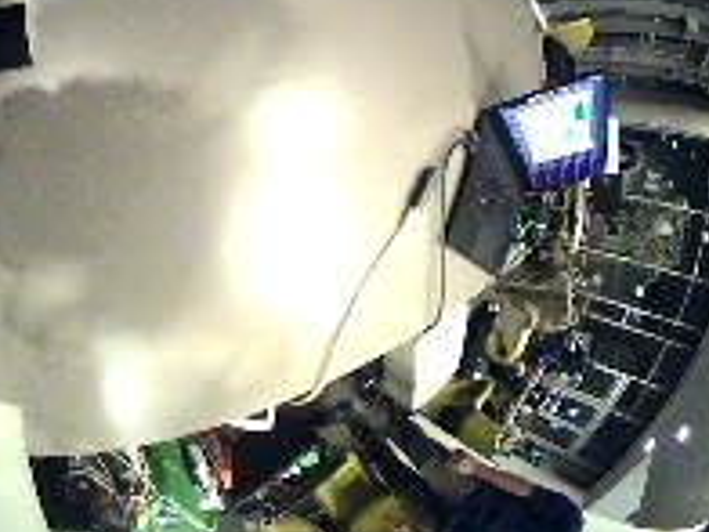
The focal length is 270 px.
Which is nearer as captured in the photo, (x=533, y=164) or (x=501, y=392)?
(x=533, y=164)

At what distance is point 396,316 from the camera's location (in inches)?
16.50

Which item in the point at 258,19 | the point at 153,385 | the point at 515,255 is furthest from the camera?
the point at 515,255

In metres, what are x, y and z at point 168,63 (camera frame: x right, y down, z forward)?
(-0.131, -0.143, 0.130)

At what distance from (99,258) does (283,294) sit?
0.17m

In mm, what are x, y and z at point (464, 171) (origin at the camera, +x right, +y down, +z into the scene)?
(195, -156, 440)

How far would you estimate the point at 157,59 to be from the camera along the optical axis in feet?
0.41

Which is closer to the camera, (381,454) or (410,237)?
(410,237)

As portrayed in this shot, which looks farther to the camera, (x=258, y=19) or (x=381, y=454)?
(x=381, y=454)

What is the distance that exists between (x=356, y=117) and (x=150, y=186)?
210 millimetres

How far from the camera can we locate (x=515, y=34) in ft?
1.64

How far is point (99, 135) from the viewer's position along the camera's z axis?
0.387 ft

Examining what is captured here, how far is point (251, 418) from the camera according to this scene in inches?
34.11

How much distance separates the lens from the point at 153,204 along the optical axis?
16.1cm

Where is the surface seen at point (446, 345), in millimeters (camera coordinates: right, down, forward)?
(534, 464, 1541)

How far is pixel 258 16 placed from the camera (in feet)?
0.51

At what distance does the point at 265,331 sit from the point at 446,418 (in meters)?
2.81

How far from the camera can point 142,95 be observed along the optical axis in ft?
0.42

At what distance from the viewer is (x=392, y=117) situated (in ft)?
0.96

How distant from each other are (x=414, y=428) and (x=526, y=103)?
4.095ft

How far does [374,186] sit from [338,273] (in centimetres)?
10.9

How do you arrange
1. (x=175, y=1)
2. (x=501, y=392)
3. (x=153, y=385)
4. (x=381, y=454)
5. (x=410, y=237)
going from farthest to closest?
(x=501, y=392) > (x=381, y=454) > (x=410, y=237) > (x=153, y=385) > (x=175, y=1)

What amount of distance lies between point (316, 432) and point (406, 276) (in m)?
1.39
